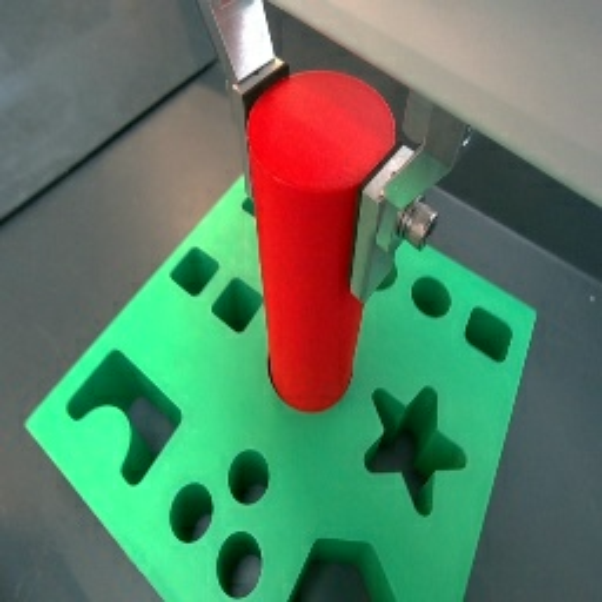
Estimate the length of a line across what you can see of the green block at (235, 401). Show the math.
True size ≈ 23.8 cm
Opposite edges: (90, 350), (489, 491)
Apparent size = √((489 − 90)² + (491 − 350)²) = 423 px
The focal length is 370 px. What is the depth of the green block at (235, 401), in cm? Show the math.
Distance from the camera = focal length × true size / apparent size = 370 × 23.8 / 423 = 20.8 cm
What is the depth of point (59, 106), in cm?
37.0
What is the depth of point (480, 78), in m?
0.066
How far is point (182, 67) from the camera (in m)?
0.443
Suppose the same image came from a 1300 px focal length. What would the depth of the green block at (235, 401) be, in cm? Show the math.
Distance from the camera = focal length × true size / apparent size = 1300 × 23.8 / 423 = 73.1 cm
